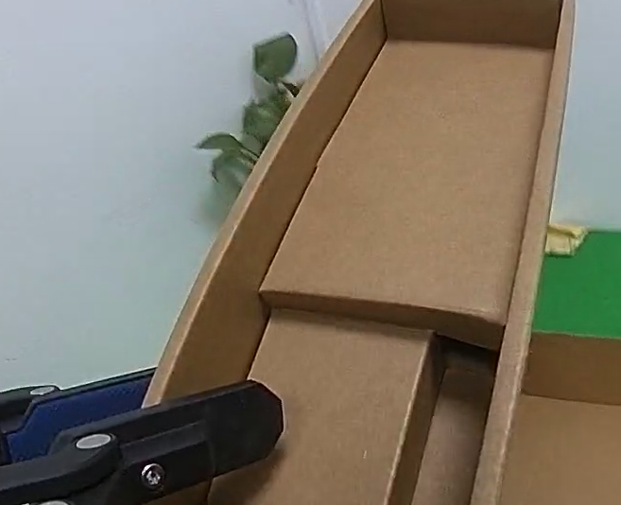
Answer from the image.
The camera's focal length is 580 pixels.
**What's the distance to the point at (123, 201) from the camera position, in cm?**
83.3 centimeters, roughly.

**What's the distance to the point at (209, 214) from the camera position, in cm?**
98.5 centimeters, roughly.

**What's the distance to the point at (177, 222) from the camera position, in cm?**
92.9 centimeters, roughly.

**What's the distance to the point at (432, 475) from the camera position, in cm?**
13.2 centimeters, roughly.

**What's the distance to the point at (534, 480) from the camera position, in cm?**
47.5 centimeters, roughly.

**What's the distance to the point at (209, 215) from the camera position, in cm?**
98.6 centimeters, roughly.

